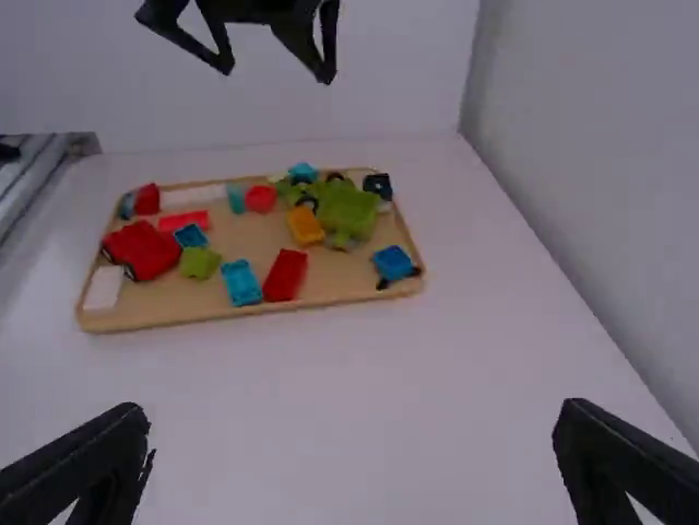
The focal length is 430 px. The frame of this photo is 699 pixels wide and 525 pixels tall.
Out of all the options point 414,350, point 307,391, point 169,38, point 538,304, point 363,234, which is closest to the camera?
point 169,38

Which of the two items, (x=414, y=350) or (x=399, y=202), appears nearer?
(x=414, y=350)

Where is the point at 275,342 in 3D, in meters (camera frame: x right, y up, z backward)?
(-0.075, -0.075, -0.427)

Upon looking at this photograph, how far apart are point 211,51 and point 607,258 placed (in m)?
0.444

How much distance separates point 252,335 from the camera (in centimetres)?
43.4

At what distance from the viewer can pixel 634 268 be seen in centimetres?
43.3

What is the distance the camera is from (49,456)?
0.223 ft

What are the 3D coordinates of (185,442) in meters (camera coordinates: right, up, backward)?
(-0.137, -0.144, -0.352)

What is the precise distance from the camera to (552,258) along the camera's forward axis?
53.1cm

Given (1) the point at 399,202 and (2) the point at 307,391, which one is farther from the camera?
(1) the point at 399,202

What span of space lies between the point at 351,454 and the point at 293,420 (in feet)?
0.190

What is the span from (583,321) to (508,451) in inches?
7.27

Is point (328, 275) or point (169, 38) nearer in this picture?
point (169, 38)

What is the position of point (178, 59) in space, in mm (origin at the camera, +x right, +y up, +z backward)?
(-260, 313, -641)

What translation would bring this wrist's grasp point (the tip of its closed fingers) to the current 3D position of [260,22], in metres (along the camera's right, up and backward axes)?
(-0.055, 0.181, -0.158)

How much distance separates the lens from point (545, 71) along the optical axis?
0.545 m

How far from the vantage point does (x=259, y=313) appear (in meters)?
0.454

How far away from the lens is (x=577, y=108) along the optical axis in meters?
0.494

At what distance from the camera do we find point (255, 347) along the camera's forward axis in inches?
16.68

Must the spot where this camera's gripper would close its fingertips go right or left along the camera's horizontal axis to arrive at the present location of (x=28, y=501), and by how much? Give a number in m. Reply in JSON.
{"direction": "left", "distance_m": 0.048}

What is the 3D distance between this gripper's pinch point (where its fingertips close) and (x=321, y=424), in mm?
288

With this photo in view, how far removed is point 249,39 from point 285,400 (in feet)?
1.754

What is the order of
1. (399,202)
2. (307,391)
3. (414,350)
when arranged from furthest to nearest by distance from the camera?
(399,202) > (414,350) > (307,391)

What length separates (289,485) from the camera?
32.8 cm

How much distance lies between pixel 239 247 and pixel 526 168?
1.359ft

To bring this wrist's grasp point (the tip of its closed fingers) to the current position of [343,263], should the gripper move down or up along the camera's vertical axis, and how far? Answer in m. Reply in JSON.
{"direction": "up", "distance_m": 0.040}

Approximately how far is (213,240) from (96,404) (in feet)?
0.762
